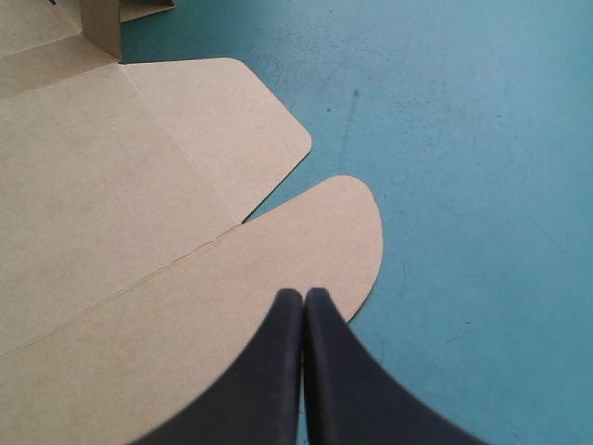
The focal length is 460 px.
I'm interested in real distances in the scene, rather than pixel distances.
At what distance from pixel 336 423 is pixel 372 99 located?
388 mm

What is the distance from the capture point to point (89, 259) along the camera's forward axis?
0.927 ft

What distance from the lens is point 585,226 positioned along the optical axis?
35.1 centimetres

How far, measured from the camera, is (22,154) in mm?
327

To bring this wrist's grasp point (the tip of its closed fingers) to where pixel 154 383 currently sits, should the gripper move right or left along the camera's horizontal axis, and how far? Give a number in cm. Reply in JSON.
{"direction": "left", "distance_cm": 7.6}

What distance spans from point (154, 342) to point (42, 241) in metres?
0.100

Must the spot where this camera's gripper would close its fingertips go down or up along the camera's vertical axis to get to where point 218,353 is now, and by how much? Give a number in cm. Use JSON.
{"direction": "down", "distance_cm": 5.3}

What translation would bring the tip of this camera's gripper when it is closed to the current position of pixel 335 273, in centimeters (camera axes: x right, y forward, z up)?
(2.5, 17.9, -1.6)

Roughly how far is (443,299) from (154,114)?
0.852 ft

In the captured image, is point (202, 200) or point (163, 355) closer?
point (163, 355)

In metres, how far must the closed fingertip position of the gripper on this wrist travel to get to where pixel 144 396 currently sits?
0.157

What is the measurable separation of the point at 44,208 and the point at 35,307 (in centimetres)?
7.1

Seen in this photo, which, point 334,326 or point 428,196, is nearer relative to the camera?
point 334,326

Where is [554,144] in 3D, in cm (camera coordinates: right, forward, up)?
(22.9, 40.9, 5.1)

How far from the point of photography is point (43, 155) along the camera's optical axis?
32.9 cm

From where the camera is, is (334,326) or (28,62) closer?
(334,326)

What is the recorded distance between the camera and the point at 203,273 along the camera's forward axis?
0.946ft

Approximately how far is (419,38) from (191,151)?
0.298m

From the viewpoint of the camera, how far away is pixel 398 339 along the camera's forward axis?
10.98 inches

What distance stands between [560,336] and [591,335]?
2.2cm

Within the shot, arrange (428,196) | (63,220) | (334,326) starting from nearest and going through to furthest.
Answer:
(334,326) → (63,220) → (428,196)

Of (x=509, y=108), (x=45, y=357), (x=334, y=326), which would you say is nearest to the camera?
(x=334, y=326)

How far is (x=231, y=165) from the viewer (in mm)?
350

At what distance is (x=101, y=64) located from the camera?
1.354 feet

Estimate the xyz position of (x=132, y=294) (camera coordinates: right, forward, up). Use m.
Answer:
(-0.096, 0.273, -0.055)

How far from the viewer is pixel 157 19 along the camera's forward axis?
0.476 m

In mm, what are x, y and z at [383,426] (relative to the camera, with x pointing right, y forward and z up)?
(12, 63, -31)
